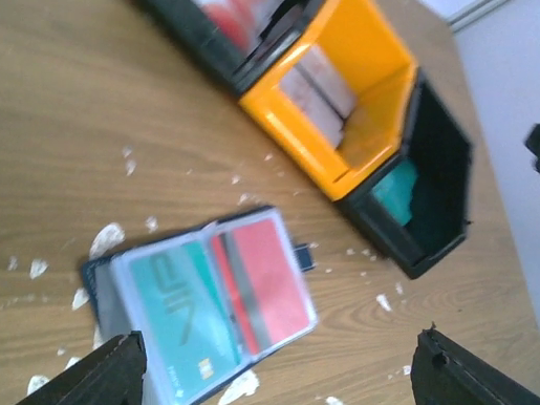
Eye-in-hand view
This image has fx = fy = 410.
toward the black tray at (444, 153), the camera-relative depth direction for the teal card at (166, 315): farther
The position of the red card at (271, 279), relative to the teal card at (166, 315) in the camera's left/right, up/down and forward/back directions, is 2.4 inches to the right, 0.4 inches up and 2.3 inches forward.
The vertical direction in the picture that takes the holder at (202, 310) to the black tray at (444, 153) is up.
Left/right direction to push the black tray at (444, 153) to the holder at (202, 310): left.
